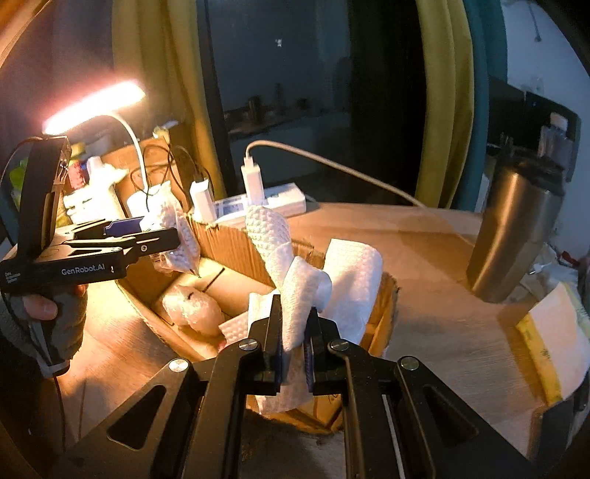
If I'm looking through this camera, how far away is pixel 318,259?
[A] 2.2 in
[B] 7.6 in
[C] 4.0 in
[B] 7.6 in
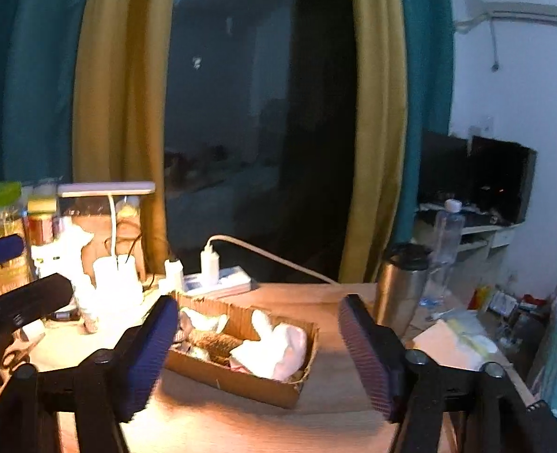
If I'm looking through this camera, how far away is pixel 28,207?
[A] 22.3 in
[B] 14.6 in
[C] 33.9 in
[B] 14.6 in
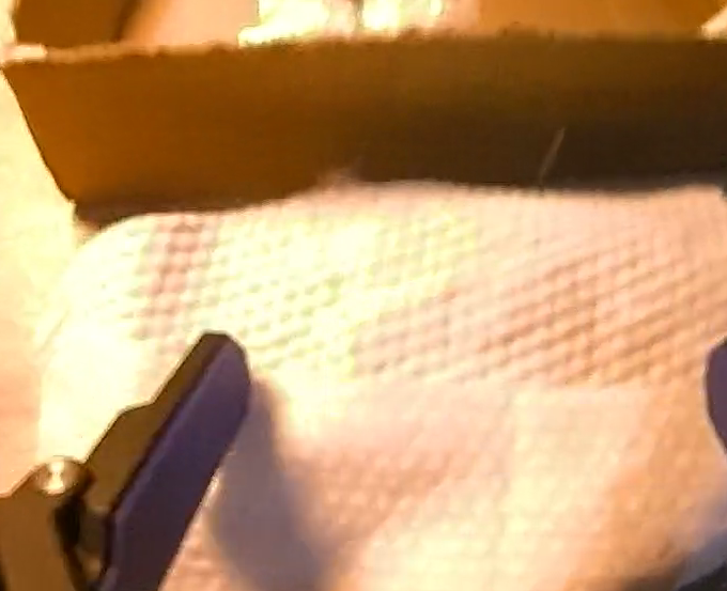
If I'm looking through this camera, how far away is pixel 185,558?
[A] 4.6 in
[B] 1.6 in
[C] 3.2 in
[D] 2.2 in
[A] 4.6 in
